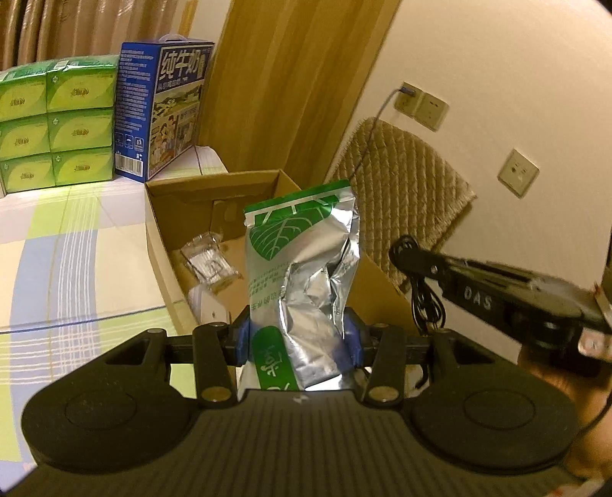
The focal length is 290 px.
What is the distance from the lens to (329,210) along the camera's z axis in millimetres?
157

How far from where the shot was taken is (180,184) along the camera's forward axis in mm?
347

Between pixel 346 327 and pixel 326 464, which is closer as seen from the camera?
pixel 326 464

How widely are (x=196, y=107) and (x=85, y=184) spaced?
0.317 metres

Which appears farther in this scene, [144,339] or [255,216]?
[255,216]

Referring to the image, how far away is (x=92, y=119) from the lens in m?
0.376

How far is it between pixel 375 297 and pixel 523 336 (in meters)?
0.244

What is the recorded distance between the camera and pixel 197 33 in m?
0.654

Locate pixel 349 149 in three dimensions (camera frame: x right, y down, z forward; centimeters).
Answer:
(15.3, -29.3, 85.4)

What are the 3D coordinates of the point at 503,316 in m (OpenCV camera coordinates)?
(0.099, 0.036, 0.111)

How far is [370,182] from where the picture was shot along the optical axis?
0.820 meters

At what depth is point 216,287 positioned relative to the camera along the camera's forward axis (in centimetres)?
40.0

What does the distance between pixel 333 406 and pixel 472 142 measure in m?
0.763

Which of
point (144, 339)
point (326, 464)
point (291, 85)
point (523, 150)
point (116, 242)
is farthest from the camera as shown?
point (291, 85)

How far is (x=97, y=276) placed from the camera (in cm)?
33.6

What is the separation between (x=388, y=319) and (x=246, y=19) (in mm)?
683

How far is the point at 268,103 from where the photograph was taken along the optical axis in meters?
0.718

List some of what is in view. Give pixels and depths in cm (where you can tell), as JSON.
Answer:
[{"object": "cable", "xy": [425, 302]}, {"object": "foil pouch", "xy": [302, 275], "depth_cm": 13.3}]
